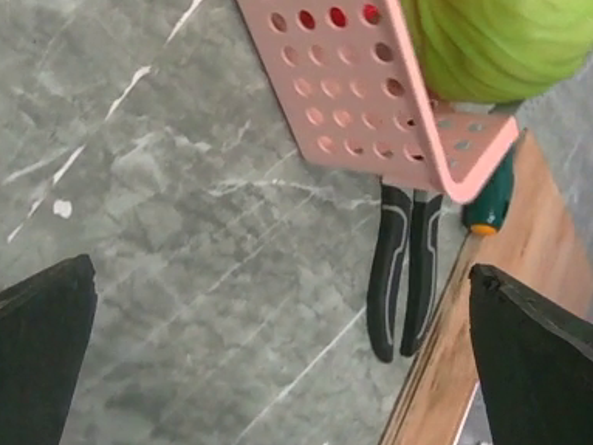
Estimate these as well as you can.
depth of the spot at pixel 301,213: 0.33m.
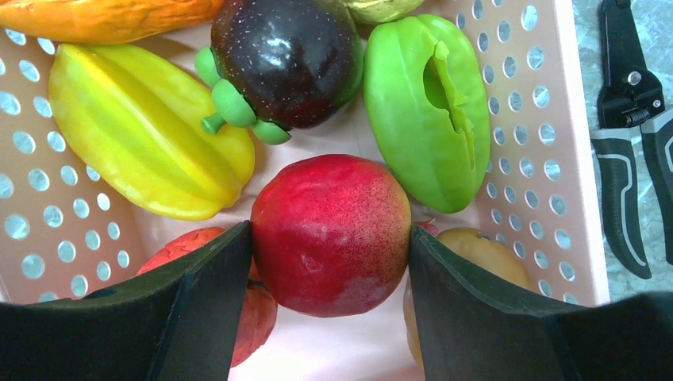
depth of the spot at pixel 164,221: 0.19m.
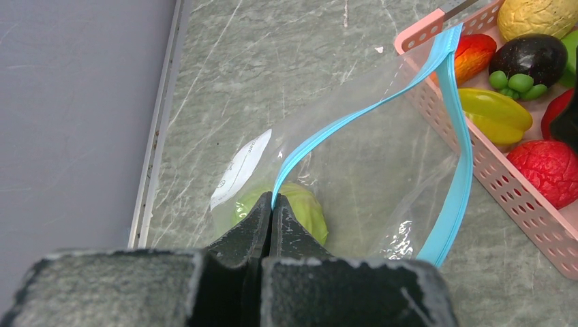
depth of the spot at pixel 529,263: 0.29m.
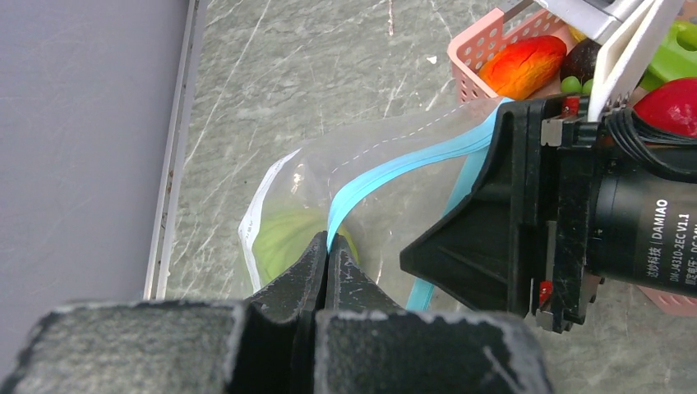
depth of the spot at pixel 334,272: 0.10m.
